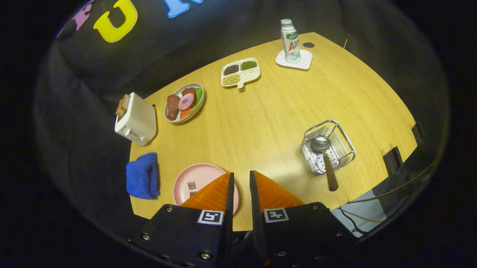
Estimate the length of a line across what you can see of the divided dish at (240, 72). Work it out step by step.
True size ~ 16.5 cm
Opposite edges: (220, 79), (260, 69)
Apparent size = sqrt((260 - 220)**2 + (79 - 69)**2) = 41 px
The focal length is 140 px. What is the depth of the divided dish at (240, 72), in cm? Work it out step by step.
Depth = focal length * true size / apparent size = 140 * 16.5 / 41 = 56.3 cm
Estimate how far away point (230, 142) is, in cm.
38.1
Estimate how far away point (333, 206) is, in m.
0.188
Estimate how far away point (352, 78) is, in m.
0.356
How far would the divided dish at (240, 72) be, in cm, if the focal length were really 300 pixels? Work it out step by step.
Depth = focal length * true size / apparent size = 300 * 16.5 / 41 = 120.7 cm
